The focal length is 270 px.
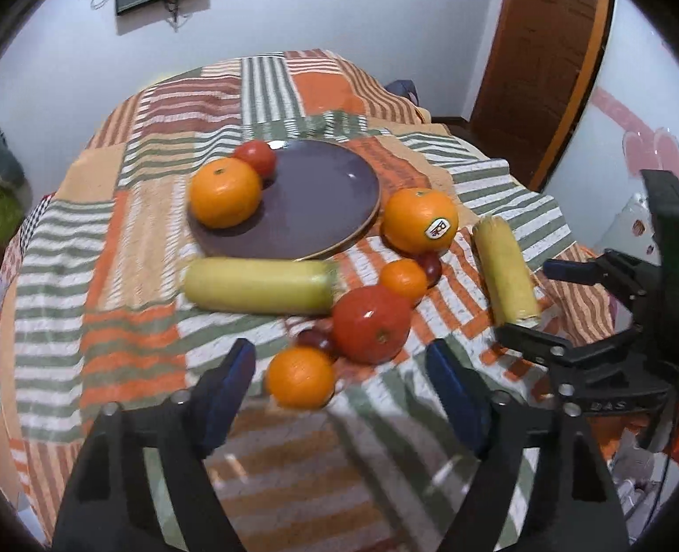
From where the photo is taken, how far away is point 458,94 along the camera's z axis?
160.6cm

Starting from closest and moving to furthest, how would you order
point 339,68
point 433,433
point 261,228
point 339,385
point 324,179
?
point 433,433 < point 339,385 < point 261,228 < point 324,179 < point 339,68

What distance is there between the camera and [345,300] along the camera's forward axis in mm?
153

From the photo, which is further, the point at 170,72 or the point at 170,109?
the point at 170,72

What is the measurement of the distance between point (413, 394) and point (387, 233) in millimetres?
124

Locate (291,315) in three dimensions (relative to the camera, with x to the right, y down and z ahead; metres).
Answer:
(-0.033, 0.027, 0.182)

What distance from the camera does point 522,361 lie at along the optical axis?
0.485 feet

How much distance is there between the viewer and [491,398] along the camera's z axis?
0.069 meters

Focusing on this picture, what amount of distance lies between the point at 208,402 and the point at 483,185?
352mm

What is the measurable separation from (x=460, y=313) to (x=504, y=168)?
0.867 feet

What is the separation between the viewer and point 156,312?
181mm

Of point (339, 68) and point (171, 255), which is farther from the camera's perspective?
point (339, 68)

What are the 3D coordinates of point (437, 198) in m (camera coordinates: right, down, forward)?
(0.077, -0.061, 0.197)

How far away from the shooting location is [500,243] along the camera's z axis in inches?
7.30

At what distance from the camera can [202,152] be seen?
31.8 centimetres

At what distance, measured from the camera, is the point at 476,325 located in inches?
6.82

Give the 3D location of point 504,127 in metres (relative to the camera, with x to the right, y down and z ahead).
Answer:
(1.222, -1.094, 1.511)

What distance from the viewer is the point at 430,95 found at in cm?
153.2

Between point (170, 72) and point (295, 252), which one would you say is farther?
point (170, 72)

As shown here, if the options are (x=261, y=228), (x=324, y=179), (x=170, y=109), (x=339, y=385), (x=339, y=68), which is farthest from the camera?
(x=339, y=68)

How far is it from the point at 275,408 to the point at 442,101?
2.185 metres

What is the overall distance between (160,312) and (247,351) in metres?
0.130

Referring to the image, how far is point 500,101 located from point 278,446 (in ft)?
7.394
